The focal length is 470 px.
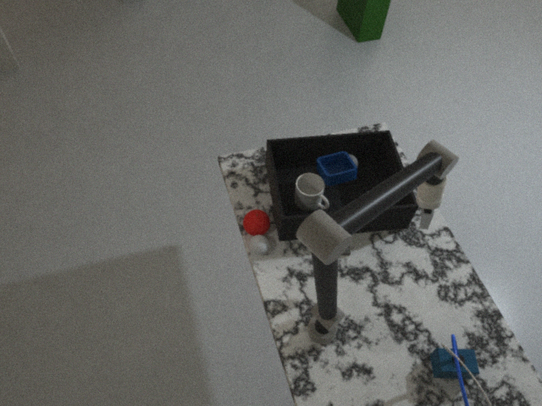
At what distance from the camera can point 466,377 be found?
1168mm

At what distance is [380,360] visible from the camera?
1201 millimetres

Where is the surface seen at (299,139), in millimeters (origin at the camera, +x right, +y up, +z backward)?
(89, 199, -1470)

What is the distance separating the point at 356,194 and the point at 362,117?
52.04 inches

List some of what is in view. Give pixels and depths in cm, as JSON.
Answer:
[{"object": "tray", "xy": [336, 168], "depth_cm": 145.6}]

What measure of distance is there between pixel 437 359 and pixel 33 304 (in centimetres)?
164.6

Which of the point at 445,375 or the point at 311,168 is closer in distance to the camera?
the point at 445,375

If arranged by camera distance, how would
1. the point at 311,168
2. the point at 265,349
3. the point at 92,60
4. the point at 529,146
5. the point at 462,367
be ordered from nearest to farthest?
the point at 462,367 → the point at 311,168 → the point at 265,349 → the point at 529,146 → the point at 92,60

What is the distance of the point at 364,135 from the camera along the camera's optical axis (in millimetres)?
1498

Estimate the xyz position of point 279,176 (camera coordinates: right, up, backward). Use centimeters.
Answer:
(2.9, 8.7, -152.9)

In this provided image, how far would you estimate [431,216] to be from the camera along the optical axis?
1.098m

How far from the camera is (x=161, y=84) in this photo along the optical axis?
9.207ft

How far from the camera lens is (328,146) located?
151.7cm

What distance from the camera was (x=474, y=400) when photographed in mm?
1154

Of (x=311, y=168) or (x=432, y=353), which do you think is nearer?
(x=432, y=353)

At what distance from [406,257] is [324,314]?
432mm

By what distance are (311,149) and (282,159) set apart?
0.329ft

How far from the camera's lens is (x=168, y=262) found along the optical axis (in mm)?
2127
